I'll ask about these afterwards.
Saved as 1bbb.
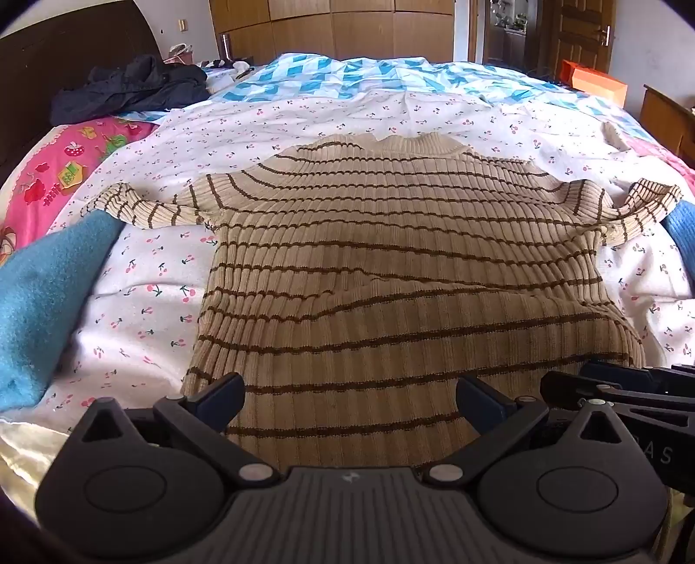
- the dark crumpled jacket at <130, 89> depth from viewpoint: 0.534 m
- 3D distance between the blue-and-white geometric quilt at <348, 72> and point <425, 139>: 0.649 m
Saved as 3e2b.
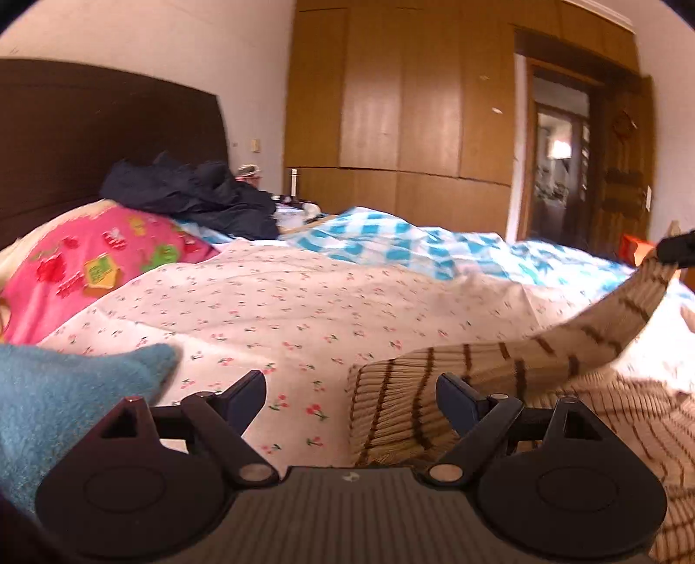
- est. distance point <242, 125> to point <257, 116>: 0.214 m
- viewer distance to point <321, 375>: 0.280 m
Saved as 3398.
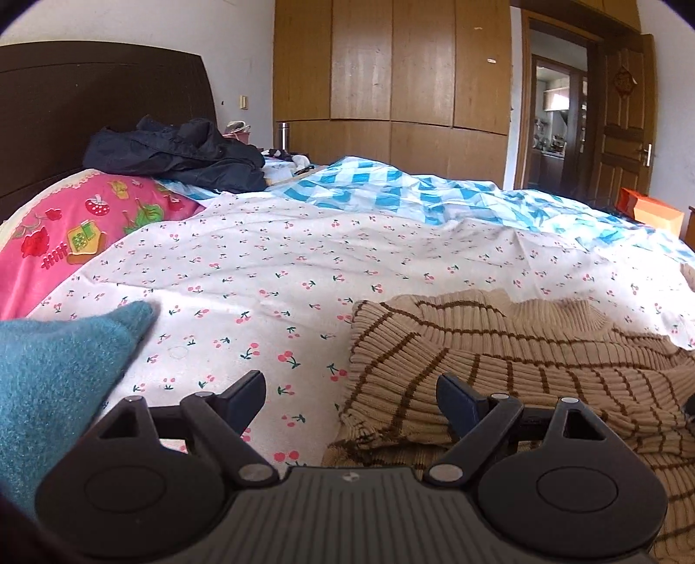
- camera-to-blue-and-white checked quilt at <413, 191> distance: 0.800 m
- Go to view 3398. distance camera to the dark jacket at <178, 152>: 0.572 m
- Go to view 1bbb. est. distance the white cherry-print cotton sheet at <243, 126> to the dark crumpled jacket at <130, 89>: 0.392 m
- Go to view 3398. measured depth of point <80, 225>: 0.353 m
